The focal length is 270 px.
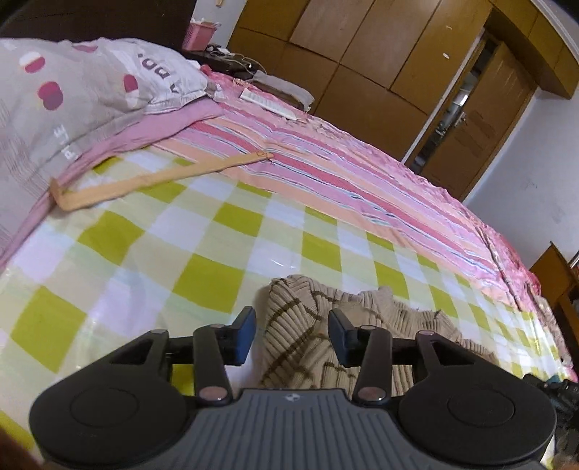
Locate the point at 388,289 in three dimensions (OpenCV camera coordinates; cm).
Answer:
(11.9, 4.7, 31.7)

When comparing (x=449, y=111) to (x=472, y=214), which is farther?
(x=449, y=111)

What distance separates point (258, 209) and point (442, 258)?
0.41 metres

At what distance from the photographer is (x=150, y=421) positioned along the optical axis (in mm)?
45

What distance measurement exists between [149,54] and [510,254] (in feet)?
5.09

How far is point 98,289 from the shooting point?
0.580 ft

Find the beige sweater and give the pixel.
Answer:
(318,325)

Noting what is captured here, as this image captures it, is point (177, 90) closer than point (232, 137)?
Yes

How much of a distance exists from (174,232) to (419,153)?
2.83 meters

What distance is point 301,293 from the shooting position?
254 millimetres

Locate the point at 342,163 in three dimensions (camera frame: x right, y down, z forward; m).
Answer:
(0.133, -0.233, 0.678)

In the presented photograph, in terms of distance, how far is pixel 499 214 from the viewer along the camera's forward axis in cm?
217.5

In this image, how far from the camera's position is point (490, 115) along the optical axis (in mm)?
1940

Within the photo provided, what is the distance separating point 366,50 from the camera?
1.51m

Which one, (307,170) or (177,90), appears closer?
(177,90)

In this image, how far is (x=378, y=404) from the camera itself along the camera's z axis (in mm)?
57

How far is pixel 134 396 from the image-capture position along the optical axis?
5.2cm

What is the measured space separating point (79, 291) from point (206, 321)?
0.11 metres
